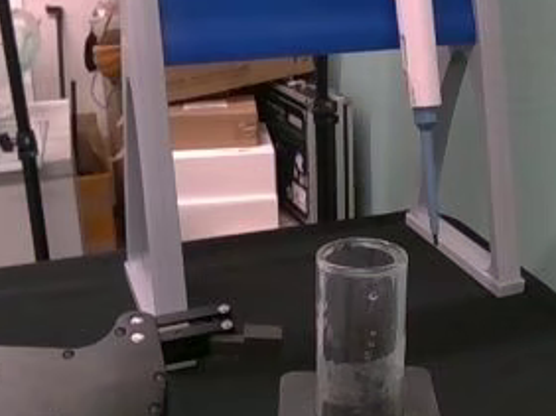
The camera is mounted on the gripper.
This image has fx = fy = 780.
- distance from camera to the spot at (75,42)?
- Around 2.637 metres
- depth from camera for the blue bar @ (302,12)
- Around 0.573 metres
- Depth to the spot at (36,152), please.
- Around 1.147 metres
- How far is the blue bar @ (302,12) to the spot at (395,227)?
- Around 0.292 metres
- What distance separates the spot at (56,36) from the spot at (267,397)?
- Around 2.310 metres
